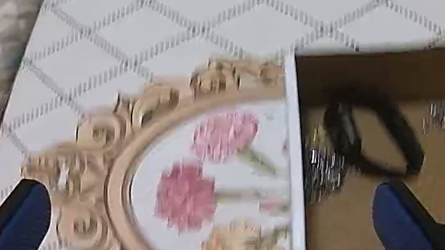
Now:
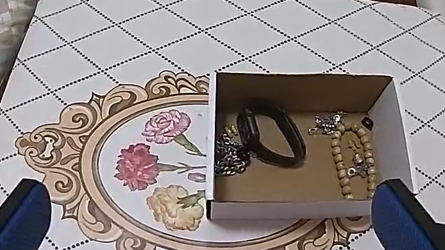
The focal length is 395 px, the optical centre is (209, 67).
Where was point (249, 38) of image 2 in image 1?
[324, 5]
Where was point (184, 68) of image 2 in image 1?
[242, 53]
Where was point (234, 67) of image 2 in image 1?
[313, 46]
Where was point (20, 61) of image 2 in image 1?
[26, 61]
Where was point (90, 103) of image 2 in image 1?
[117, 111]
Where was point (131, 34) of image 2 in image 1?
[167, 14]
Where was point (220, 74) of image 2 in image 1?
[298, 56]
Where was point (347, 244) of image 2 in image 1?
out of view
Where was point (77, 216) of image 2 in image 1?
out of view
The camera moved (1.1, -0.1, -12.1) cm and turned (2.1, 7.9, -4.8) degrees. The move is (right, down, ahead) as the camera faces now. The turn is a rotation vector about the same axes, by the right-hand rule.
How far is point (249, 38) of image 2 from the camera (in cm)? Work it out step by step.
Same point in image 1: (324, 5)
Lens distortion: too large to triangulate
Depth ≈ 45.7 cm
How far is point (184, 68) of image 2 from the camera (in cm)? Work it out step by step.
Same point in image 1: (242, 53)
Lens distortion: small
Corrected for the turn = (242, 53) rotated by (-2.1, -7.9, 4.8) degrees = (188, 68)
Disparity in x = 188 - 184 = 4 px, too small to triangulate
Depth ≈ 43.4 cm
